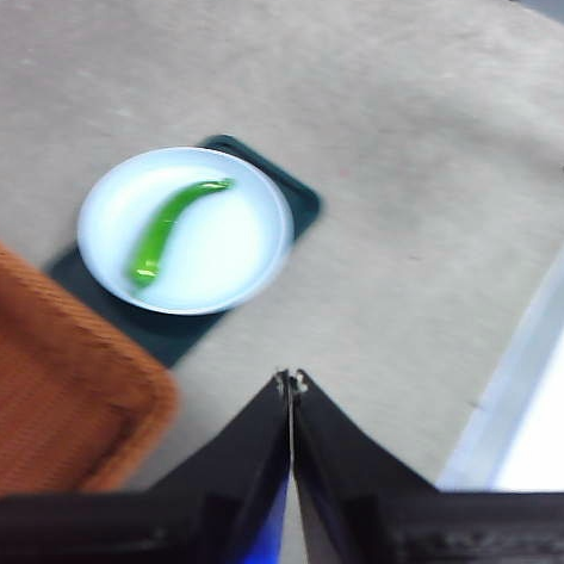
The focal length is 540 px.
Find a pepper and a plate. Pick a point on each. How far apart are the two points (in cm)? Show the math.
Pepper: pixel (146, 262), depth: about 52.5 cm
Plate: pixel (230, 239), depth: about 57.0 cm
Difference in the image plane: about 8.1 cm
Depth difference = 57.0 - 52.5 = 4.5 cm
Distance = sqrt(difference in the image plane^2 + depth difference^2) = sqrt(8.1^2 + 4.5^2) = 9.3 cm
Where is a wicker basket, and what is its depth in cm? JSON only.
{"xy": [50, 402], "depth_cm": 45.8}
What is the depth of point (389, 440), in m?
0.478
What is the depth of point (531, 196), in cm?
64.4
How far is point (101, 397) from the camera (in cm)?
46.4
